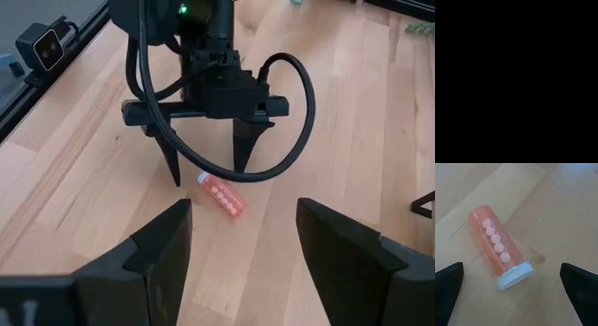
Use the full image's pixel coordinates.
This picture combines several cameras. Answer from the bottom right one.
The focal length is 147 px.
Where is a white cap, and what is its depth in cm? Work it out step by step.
Position in the image: (514, 275)
Opposite edges: (497, 284), (531, 266)
Size in pixels = √((531 − 497)² + (284 − 266)²) = 38 px
True size ≈ 2.9 cm
Depth = focal length × true size / size in pixels = 147 × 2.9 / 38 = 11.2 cm
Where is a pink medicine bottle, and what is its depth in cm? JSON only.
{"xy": [497, 251], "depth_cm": 11.8}
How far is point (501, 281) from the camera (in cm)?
10.8
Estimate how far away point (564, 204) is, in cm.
15.7
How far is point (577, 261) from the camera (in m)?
0.13
